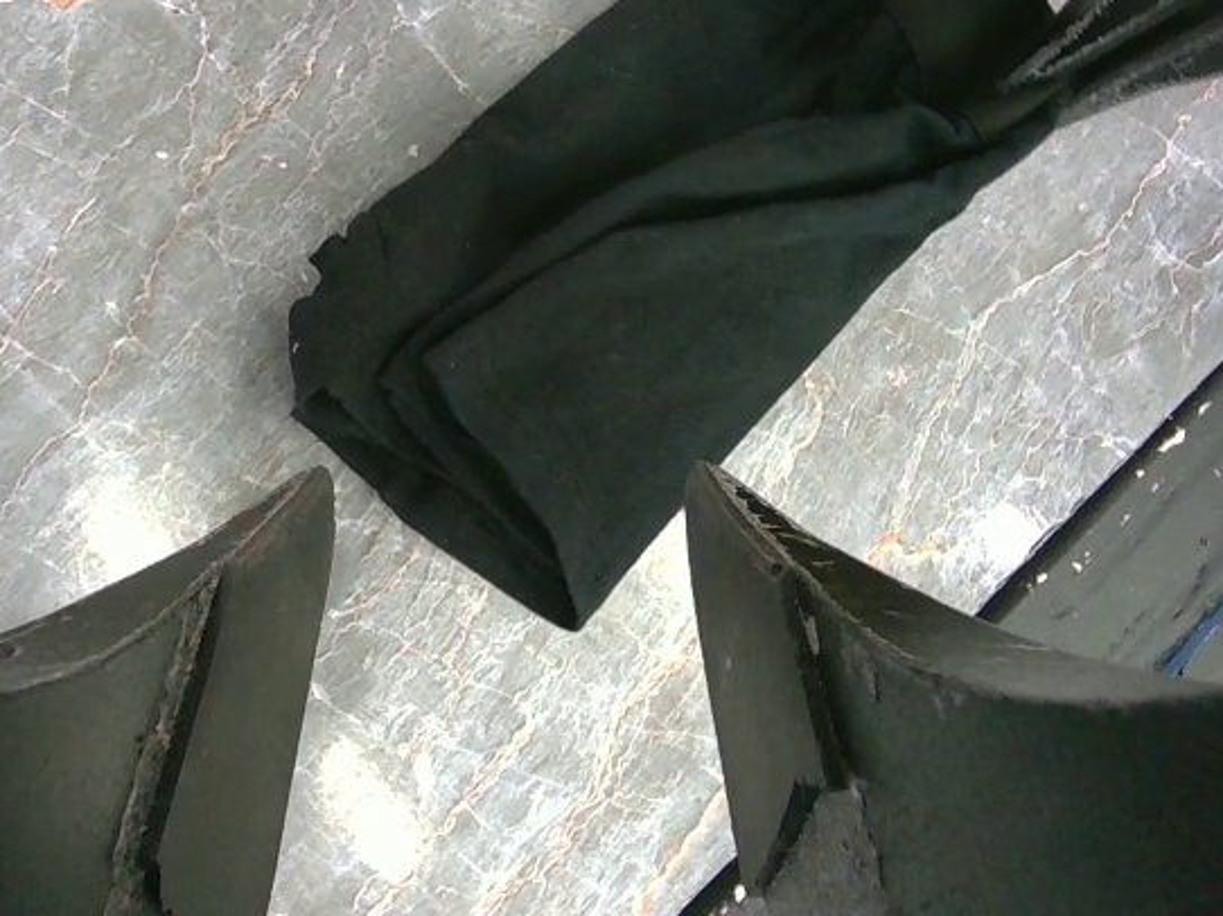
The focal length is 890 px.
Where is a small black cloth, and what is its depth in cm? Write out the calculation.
Position in the image: (574, 307)
Edges: (605, 13), (858, 304)
Size in the image = sqrt((858 - 605)**2 + (304 - 13)**2) = 386 px
Actual size ~ 10.9 cm
Distance from the camera = focal length * actual size / size in the image = 890 * 10.9 / 386 = 25.1 cm
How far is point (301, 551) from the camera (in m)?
0.127
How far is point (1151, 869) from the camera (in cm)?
4.5
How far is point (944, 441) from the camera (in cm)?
27.9
